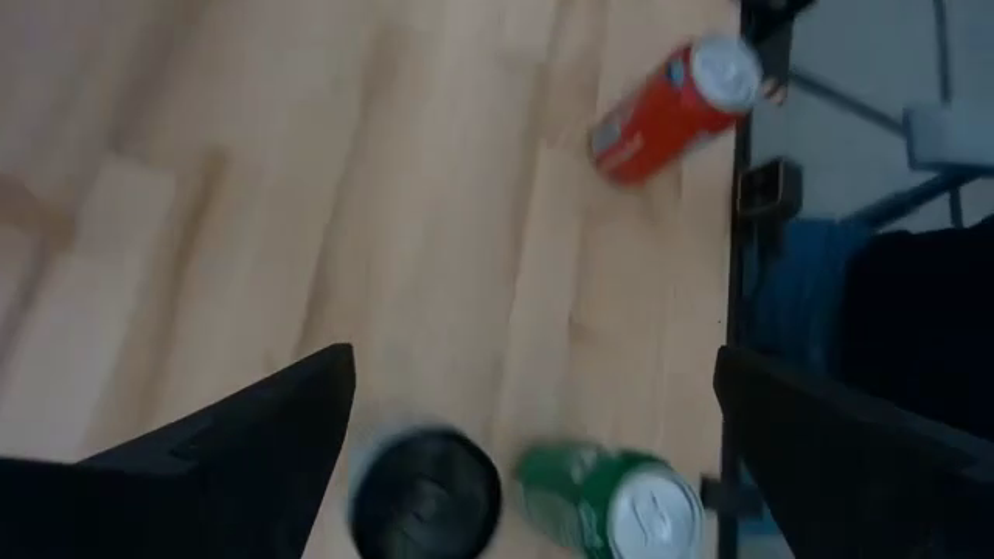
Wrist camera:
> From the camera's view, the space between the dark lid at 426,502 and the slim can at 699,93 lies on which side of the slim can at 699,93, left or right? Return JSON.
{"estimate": "left"}
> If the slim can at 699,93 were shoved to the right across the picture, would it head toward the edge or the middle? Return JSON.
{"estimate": "the edge"}
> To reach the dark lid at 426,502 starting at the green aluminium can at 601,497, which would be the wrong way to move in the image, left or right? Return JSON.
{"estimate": "right"}
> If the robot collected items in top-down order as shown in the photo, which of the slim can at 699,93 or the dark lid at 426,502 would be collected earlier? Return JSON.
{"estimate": "the slim can"}
